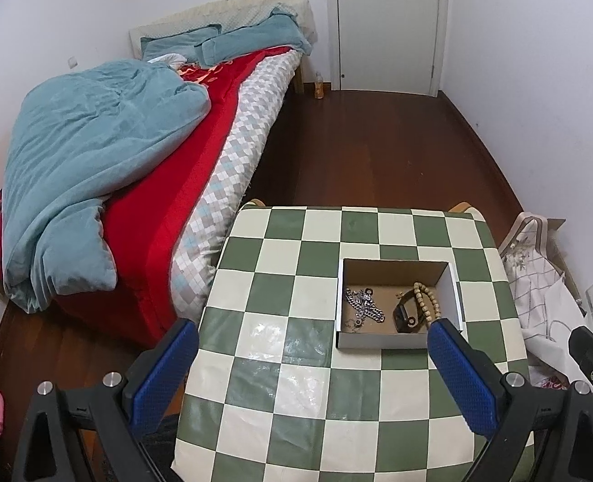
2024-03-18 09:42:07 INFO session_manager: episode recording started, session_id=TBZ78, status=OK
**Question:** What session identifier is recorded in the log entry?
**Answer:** TBZ78

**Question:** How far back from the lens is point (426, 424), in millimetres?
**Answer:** 305 millimetres

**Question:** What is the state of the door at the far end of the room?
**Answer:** The door is shut.

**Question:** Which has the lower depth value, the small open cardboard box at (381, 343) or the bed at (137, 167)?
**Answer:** the small open cardboard box

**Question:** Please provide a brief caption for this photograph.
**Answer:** A robot's-eye view of a bedroom, with its gripper reaching over a checkered table toward a few small accessories.

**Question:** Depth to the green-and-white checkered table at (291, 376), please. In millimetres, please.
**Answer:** 381 millimetres

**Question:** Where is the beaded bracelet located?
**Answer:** The beaded bracelet is in the open box on the table.

